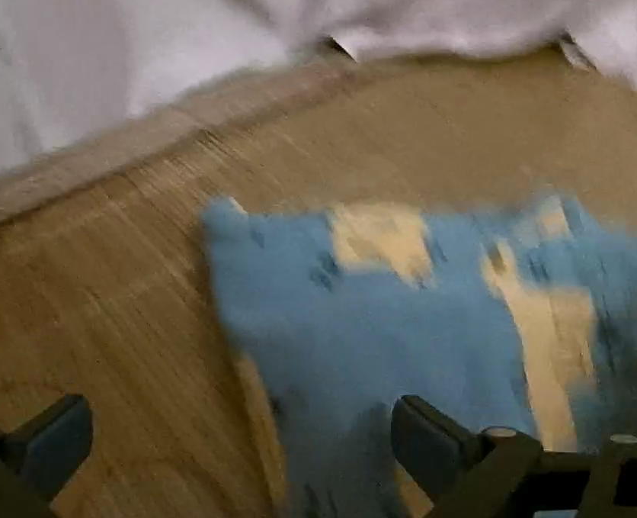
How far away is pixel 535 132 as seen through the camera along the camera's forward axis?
1.248ft

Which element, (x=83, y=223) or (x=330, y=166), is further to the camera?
(x=330, y=166)

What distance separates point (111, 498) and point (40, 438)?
8.5 cm

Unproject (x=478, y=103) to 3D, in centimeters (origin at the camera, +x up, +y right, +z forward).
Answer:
(12.0, 12.6, 40.9)

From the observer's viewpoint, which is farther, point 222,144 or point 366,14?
point 366,14

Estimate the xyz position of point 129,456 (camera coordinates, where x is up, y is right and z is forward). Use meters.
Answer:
(-0.073, -0.068, 0.187)

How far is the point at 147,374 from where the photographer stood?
216 millimetres

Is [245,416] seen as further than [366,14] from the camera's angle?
No

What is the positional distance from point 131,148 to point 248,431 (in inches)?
8.68

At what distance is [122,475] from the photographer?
18.0 cm

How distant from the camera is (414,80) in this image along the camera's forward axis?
432 millimetres

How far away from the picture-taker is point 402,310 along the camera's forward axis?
195mm

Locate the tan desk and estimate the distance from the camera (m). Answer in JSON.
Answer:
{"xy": [52, 316], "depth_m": 0.237}

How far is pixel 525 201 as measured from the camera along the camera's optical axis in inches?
12.38

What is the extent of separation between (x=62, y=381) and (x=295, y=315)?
103 mm

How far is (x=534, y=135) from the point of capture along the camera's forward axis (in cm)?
37.8

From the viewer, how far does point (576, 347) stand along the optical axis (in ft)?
0.615

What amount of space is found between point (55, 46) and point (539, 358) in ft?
1.082
